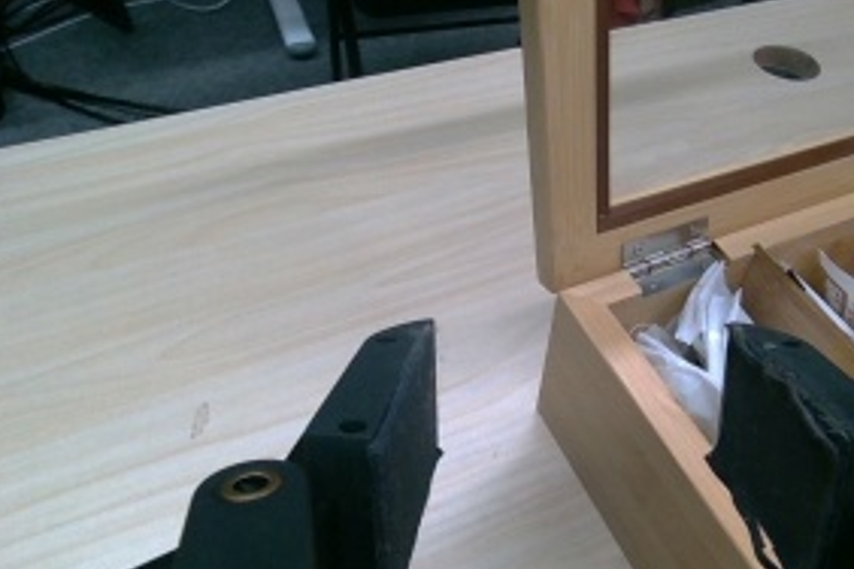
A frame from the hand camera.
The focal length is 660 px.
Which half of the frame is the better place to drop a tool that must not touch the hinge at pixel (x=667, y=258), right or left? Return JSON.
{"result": "left"}
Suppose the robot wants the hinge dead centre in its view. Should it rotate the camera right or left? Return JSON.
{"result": "right"}
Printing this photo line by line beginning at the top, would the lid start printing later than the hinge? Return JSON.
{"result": "no"}
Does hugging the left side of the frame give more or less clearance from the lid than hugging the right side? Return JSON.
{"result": "more"}
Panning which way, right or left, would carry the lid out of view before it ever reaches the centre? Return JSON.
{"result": "left"}
